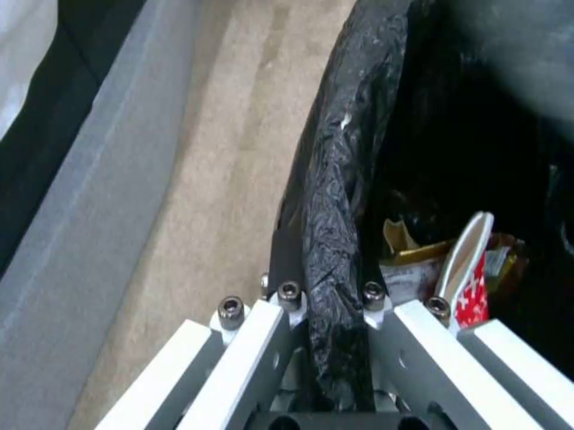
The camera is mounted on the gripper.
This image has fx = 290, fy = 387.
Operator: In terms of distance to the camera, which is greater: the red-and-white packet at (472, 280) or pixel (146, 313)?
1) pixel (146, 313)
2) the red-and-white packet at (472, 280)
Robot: 1
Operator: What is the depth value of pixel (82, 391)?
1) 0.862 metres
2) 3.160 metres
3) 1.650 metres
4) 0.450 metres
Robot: 4
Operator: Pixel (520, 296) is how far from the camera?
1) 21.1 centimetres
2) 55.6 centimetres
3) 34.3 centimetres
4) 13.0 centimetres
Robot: 1
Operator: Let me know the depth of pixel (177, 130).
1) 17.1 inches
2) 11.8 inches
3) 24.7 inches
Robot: 3
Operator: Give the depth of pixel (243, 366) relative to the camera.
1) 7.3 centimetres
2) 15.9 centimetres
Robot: 1
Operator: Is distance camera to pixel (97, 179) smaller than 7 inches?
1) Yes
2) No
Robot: 2
